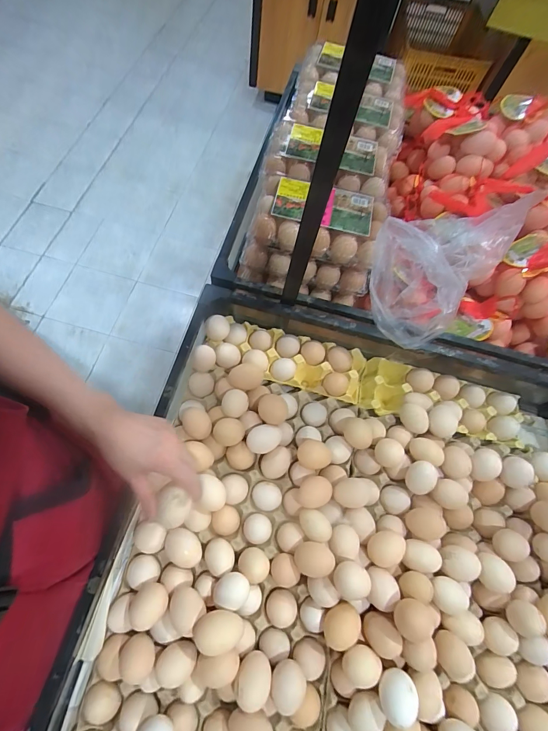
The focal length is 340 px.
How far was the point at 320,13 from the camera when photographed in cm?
142.7

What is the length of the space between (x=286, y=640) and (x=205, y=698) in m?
0.120

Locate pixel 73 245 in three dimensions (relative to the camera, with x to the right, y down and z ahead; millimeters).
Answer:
(-949, -561, 1577)

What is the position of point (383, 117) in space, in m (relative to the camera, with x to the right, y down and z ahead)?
(0.202, -0.461, 0.674)

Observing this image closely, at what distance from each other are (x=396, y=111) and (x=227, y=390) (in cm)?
62.5

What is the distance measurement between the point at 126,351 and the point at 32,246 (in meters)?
0.715

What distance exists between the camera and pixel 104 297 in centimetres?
149.0

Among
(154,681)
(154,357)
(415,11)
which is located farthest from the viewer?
(415,11)

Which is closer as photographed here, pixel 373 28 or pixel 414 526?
pixel 373 28

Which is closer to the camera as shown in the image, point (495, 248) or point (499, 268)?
point (495, 248)

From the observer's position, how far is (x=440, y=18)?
171.0 cm

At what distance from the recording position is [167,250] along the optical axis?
158.7 centimetres

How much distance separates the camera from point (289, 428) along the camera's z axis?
1.808ft

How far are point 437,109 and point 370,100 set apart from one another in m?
0.154

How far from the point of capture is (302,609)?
46.0cm

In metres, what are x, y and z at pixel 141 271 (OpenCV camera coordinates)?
(-0.619, -0.429, 1.561)

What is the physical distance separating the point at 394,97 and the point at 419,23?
62.41 inches

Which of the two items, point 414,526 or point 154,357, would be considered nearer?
point 414,526

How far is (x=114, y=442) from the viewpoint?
1.165 feet

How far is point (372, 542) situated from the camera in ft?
1.589

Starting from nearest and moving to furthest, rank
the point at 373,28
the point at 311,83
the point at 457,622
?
the point at 373,28 < the point at 457,622 < the point at 311,83

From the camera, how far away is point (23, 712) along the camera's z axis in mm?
320

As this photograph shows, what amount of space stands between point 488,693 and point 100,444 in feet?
1.937
